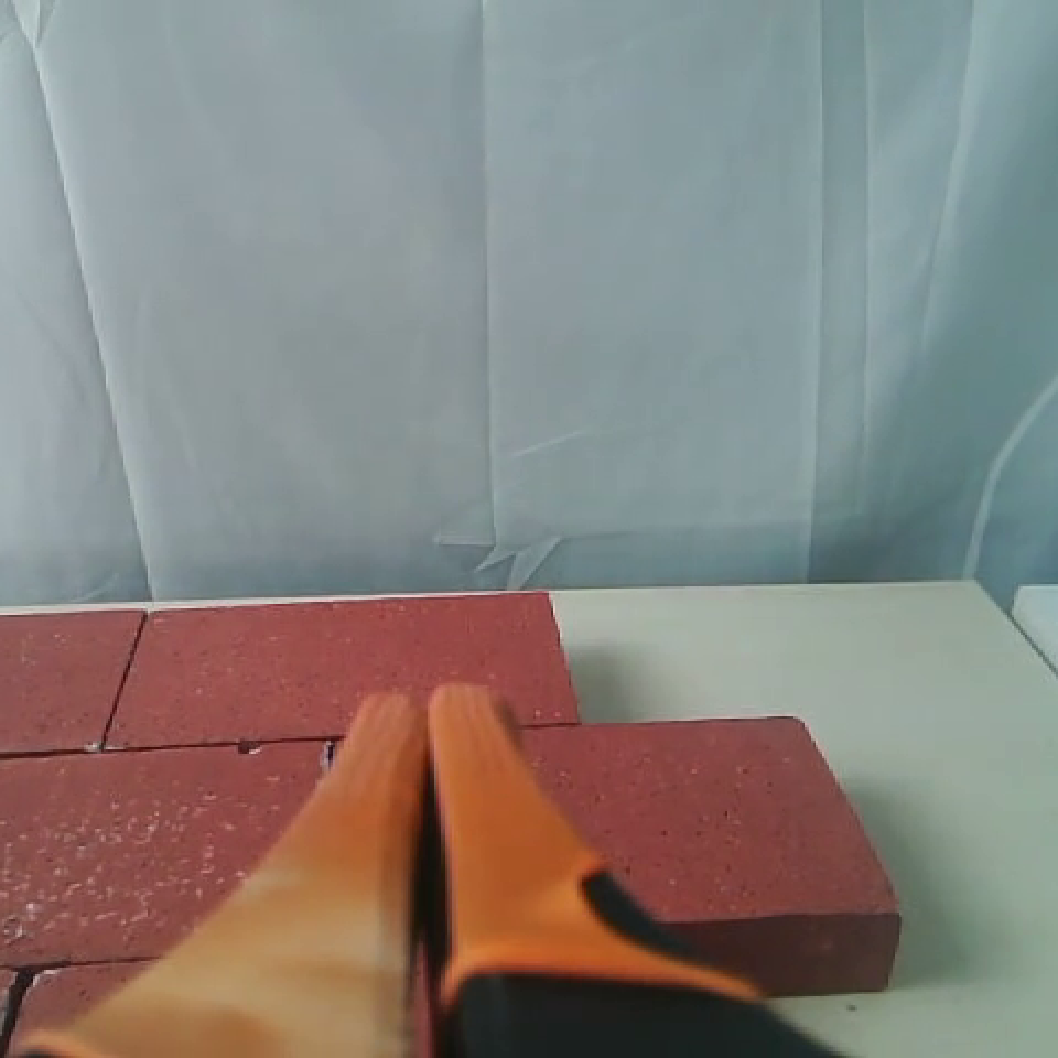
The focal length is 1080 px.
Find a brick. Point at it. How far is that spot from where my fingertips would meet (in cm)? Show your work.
Where the fingertips would meet: at (433, 770), depth ≈ 12.0 cm
Brick: at (223, 673), depth ≈ 58.3 cm
Ahead = object depth − fingertip depth = 58.3 − 12.0 = 46.3 cm
Right of the fingertips ≈ -11.5 cm
Down from the fingertips ≈ 7.1 cm
Straight-line distance = √(ahead² + right² + down²) = √(46.3² + (-11.5)² + 7.1²) = 48.2 cm
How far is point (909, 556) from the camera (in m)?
0.762
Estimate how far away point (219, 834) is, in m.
0.485
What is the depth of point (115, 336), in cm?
68.5
